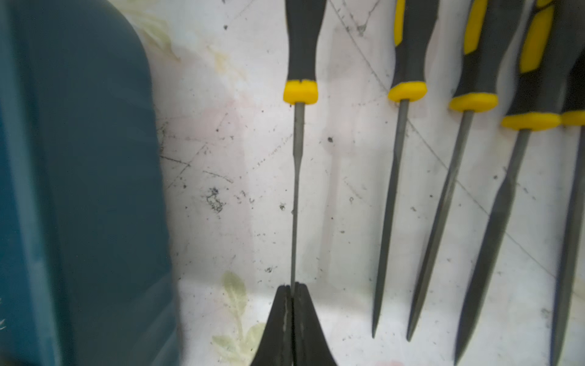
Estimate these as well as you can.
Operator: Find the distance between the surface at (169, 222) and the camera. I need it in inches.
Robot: 4.7 in
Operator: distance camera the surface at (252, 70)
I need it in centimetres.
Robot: 10.9 cm
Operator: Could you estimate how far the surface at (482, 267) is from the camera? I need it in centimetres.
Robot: 10.3 cm
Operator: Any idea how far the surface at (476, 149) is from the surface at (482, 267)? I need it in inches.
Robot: 2.2 in
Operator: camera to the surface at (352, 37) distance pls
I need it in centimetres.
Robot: 10.3 cm
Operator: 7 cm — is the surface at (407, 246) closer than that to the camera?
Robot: No
